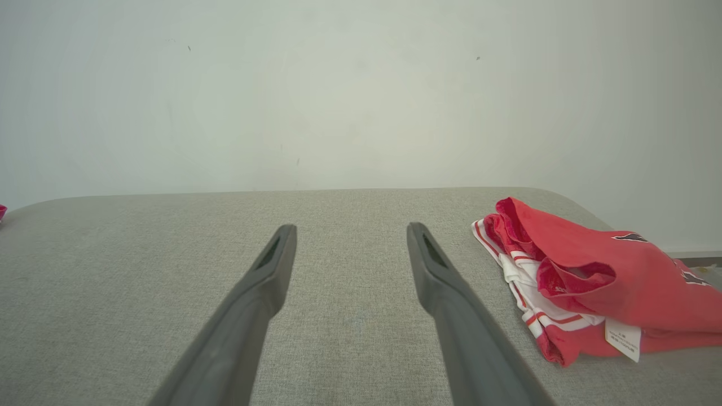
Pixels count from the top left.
Please report the distance between the lens and the folded red garment at (591, 271). Use metres. A rough figure will do. Leave out the unit.
0.20
Is the camera closer to the spot at (246, 37) than to the small white label at (622, 338)?
No.
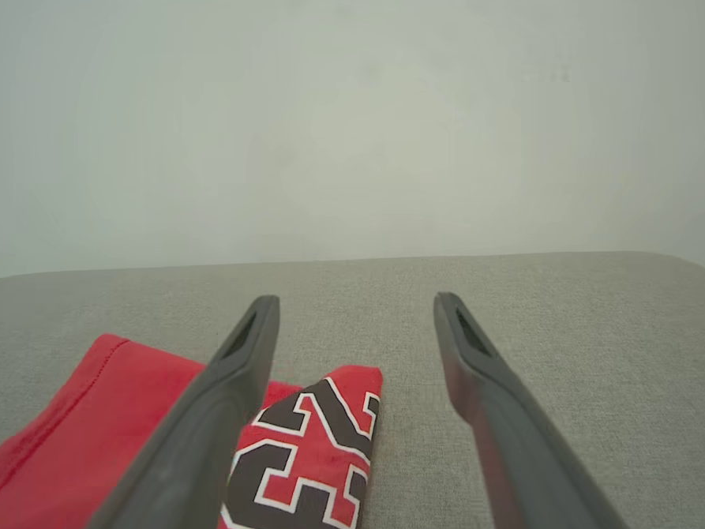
Please report the distance between the lens and the spot at (280, 252). Use metres. A rough figure will do. Leave out the unit.
0.71
Is the camera closer to the spot at (174, 207) than to the spot at (699, 471)?
No.
